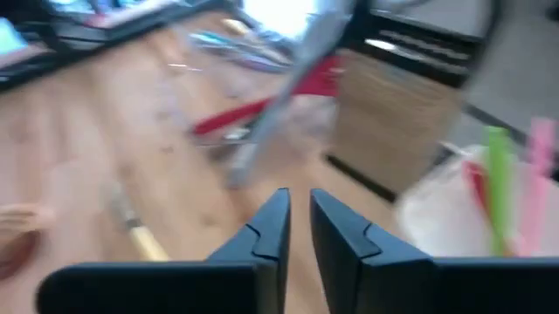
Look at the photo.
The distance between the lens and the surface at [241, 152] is 36.9 centimeters.
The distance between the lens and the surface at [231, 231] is 33.8 centimeters.
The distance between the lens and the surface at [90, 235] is 35.4 centimeters.
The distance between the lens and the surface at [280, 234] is 6.9 centimeters.
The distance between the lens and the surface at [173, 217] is 35.7 centimeters.
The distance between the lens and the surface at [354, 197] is 34.8 centimeters.
